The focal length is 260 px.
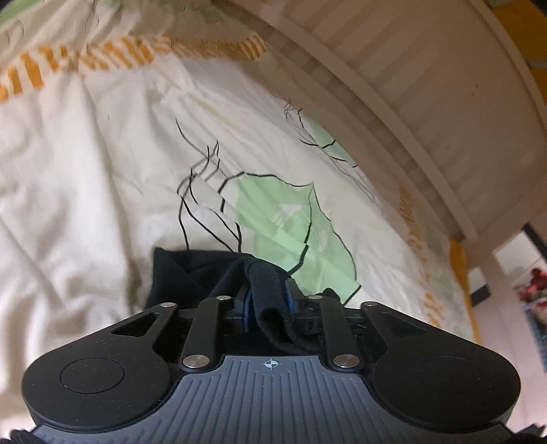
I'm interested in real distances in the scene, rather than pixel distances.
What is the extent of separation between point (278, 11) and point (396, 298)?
1066mm

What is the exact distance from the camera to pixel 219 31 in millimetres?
648

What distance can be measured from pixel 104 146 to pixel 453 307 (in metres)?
0.925

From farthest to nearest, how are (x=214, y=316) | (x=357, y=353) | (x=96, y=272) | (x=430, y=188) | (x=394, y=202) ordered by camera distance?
(x=430, y=188)
(x=394, y=202)
(x=96, y=272)
(x=214, y=316)
(x=357, y=353)

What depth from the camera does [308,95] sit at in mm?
845

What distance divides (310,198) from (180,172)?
0.240 metres

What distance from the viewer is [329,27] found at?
2.501ft

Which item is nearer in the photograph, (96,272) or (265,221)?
(96,272)

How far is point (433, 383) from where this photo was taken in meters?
0.044

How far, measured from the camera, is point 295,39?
796 mm

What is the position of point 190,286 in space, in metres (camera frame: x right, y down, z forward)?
(-0.055, 0.041, 0.166)

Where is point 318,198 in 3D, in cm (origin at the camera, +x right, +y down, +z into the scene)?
(8.2, -5.0, 43.1)

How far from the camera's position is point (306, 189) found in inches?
16.57

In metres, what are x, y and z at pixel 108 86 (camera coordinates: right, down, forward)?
(-0.204, -0.178, 0.237)

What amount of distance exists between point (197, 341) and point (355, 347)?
47 mm

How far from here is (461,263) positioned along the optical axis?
3.032 ft

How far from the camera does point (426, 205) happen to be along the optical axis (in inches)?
40.23

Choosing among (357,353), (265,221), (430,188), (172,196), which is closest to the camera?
(357,353)

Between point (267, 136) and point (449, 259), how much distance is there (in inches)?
38.96

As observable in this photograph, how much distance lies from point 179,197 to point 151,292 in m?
0.094

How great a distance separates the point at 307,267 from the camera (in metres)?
0.300

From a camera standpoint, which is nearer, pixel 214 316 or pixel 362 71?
pixel 214 316

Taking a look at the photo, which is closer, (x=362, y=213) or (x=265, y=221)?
(x=265, y=221)
